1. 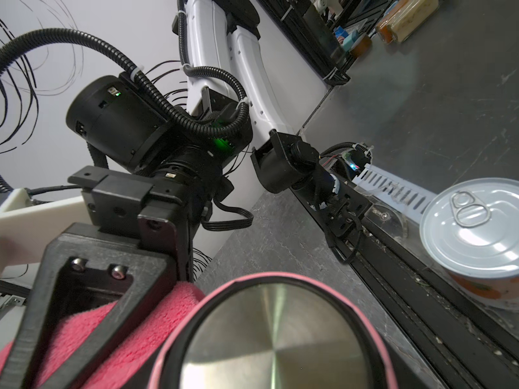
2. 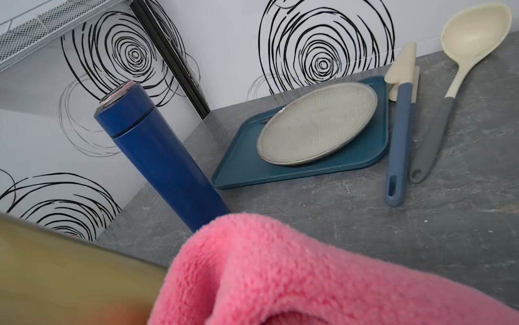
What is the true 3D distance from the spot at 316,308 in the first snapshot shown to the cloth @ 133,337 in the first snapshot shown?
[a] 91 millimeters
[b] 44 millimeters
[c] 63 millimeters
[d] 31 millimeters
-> a
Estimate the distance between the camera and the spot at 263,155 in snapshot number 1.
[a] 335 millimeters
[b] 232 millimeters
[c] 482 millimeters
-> a
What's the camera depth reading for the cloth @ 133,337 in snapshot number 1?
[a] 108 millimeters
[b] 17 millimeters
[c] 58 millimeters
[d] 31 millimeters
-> a
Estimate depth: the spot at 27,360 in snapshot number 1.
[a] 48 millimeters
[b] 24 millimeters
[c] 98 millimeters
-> c
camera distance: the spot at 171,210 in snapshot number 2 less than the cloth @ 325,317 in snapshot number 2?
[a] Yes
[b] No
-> b
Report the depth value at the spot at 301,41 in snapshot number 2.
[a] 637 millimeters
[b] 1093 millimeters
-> a
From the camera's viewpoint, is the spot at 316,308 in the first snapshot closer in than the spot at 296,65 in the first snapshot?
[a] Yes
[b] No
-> a
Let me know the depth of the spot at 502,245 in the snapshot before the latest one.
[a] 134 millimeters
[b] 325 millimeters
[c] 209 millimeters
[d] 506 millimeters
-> a
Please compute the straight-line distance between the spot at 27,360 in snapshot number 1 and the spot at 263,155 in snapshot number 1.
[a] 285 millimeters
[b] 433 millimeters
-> a
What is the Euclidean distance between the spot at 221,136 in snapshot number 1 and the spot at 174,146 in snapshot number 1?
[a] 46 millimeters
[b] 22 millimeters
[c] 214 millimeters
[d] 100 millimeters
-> a
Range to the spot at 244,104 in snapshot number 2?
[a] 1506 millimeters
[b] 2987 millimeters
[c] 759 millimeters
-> c
